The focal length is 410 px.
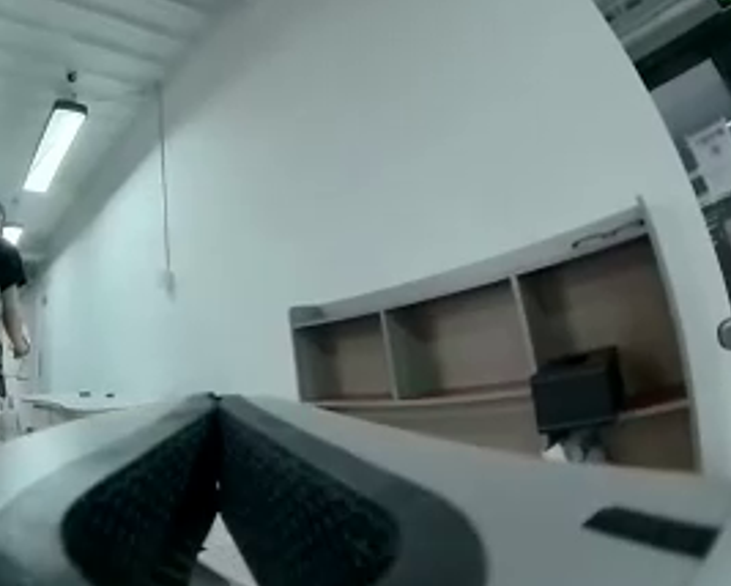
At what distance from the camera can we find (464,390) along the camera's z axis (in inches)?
38.39

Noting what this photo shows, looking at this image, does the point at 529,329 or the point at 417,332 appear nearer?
the point at 529,329

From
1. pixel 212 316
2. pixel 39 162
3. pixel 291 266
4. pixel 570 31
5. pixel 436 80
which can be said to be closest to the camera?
pixel 570 31

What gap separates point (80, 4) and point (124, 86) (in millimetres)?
706

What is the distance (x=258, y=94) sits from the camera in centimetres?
148.4

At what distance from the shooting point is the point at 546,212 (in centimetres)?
90.6

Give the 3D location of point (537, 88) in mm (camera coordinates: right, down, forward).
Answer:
(410, -425, 880)

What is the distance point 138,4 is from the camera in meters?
1.47

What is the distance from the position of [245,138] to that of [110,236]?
1620 mm

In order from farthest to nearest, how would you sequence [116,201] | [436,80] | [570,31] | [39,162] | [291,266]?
1. [116,201]
2. [39,162]
3. [291,266]
4. [436,80]
5. [570,31]

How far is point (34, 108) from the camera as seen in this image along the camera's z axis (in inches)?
74.29

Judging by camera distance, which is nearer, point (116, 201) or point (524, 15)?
point (524, 15)

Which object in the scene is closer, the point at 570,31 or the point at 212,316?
the point at 570,31

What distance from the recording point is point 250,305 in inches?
60.57

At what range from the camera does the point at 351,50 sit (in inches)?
46.58

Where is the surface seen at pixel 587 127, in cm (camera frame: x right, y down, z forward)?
(47.9, -31.3, 83.3)

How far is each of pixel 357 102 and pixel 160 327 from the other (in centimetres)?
154.1

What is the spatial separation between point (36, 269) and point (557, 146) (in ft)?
17.40

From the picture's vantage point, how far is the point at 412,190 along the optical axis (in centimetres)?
110.5

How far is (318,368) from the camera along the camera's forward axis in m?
1.23

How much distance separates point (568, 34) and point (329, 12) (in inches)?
31.70

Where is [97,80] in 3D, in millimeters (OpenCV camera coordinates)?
(-1552, -1247, 1869)

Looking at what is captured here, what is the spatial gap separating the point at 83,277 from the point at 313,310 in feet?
8.78
